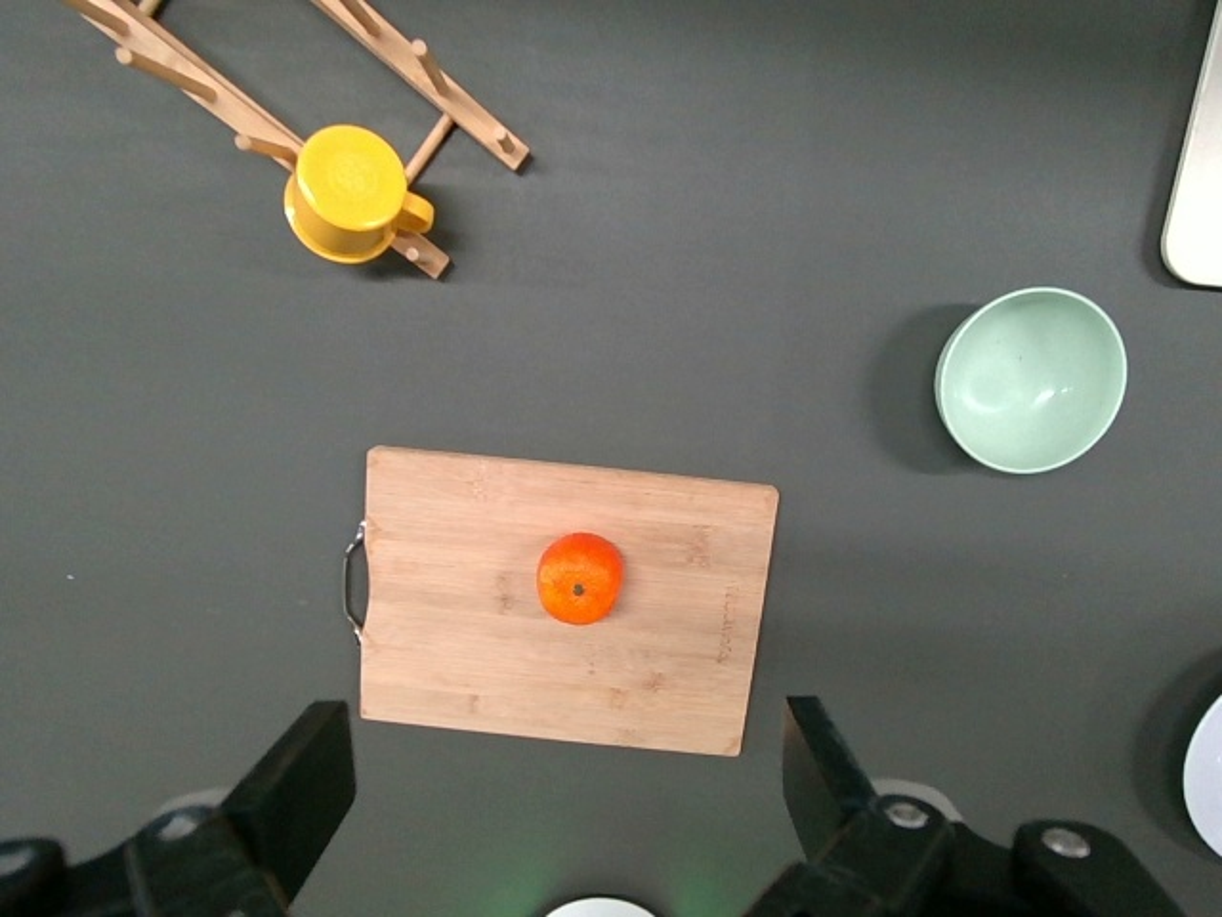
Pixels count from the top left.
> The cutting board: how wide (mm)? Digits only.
328
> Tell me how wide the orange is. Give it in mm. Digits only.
63
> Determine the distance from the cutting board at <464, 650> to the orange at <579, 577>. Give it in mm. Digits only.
149
